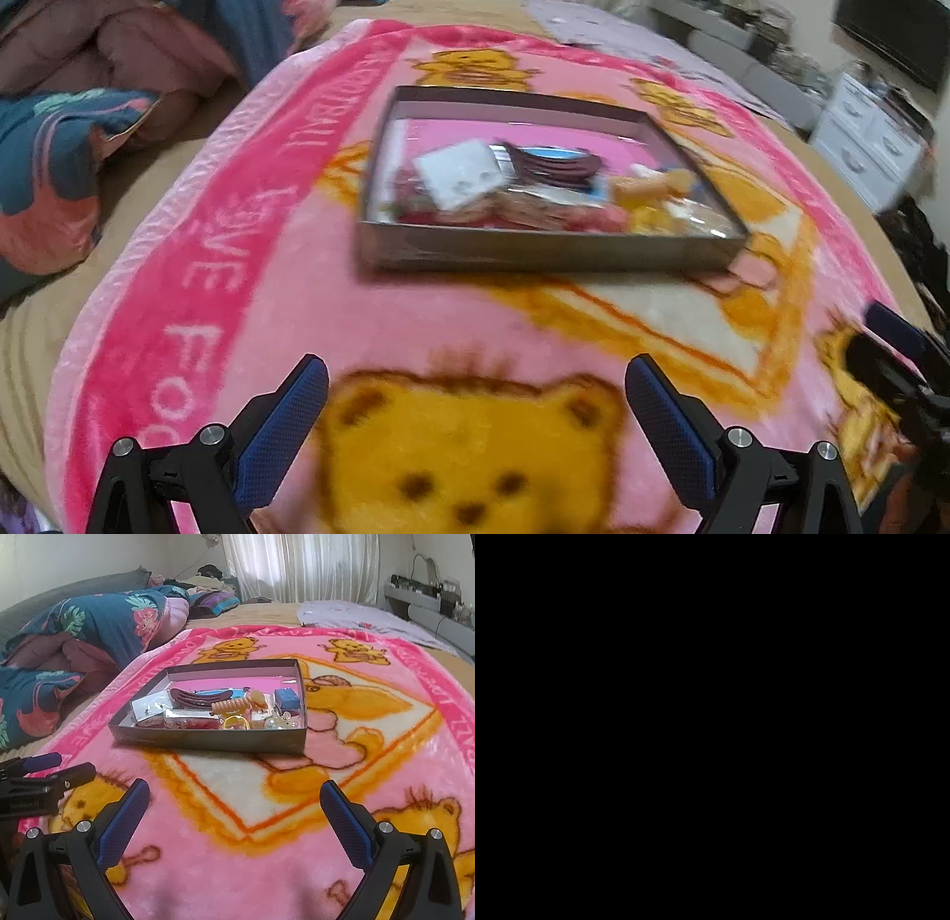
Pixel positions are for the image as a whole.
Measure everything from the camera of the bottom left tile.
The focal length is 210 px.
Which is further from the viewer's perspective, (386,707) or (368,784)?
(386,707)

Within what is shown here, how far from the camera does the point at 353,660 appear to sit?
0.457 meters

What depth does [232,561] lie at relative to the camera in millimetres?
2107

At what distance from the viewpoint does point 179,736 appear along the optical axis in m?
0.268

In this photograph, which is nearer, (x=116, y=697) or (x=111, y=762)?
(x=111, y=762)

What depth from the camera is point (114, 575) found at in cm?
133.6

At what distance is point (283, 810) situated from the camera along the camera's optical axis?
0.192 m

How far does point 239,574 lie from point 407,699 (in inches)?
107.06

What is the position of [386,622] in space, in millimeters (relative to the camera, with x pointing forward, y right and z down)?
(766, 750, -517)

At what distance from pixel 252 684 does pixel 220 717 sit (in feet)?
0.469

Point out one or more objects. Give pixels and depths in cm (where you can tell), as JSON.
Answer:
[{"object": "lilac cloth", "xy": [357, 618]}, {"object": "folded floral quilt", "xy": [75, 649], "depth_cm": 50.4}, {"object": "orange spiral tie", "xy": [230, 706]}, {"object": "shallow dark box", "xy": [209, 738], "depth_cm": 26.0}, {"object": "brown hair clip", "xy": [198, 698], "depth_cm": 35.0}, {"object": "small blue box", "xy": [288, 698], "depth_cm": 30.0}]

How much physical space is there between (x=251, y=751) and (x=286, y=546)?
9.095 feet

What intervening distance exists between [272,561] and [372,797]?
110.82 inches

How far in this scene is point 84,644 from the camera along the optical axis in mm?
479

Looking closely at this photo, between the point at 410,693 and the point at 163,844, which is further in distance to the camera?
the point at 410,693

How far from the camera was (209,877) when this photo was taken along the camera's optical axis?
144 mm

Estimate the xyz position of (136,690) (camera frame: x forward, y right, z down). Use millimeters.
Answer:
(485, -256, -93)

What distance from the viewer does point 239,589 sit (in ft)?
7.446
